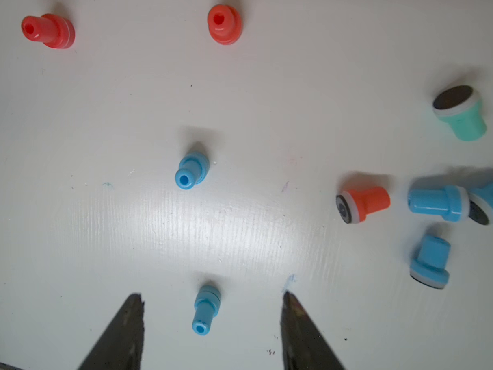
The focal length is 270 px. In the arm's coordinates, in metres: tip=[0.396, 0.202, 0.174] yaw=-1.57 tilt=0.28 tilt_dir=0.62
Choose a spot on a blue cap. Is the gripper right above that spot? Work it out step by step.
Blue cap: at (429, 271)
Going straight down, the gripper lands at: (242, 175)
Error right in the image ≈ 0.154 m
Error up in the image ≈ -0.061 m
Image right, in the arm's axes = (cos(yaw), sin(yaw)) = (cos(-1.57), sin(-1.57)) = (0.001, -1.000)
Image up, in the arm's axes = (-sin(yaw), cos(yaw)) = (1.000, 0.001)
Move = error right * image right + error up * image up = 0.154 * (0.001, -1.000) + (-0.061) * (1.000, 0.001) = (-0.061, -0.154) m
New position = tip + move = (0.396, 0.202) + (-0.061, -0.154) = (0.335, 0.048) m
Distance to move = sqrt((-0.061)^2 + (-0.154)^2) = 0.166 m
Lined up (within 0.02 m)? 0.166 >= 0.02, so no
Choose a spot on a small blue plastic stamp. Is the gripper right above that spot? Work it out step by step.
Small blue plastic stamp: at (193, 166)
Going straight down, the gripper lands at: (242, 175)
Error right in the image ≈ -0.040 m
Error up in the image ≈ 0.011 m
Image right, in the arm's axes = (cos(yaw), sin(yaw)) = (cos(-1.57), sin(-1.57)) = (0.001, -1.000)
Image up, in the arm's axes = (-sin(yaw), cos(yaw)) = (1.000, 0.001)
Move = error right * image right + error up * image up = -0.040 * (0.001, -1.000) + 0.011 * (1.000, 0.001) = (0.011, 0.040) m
New position = tip + move = (0.396, 0.202) + (0.011, 0.040) = (0.407, 0.242) m
Distance to move = sqrt(0.011^2 + 0.040^2) = 0.041 m
Lined up (within 0.02 m)? 0.041 >= 0.02, so no
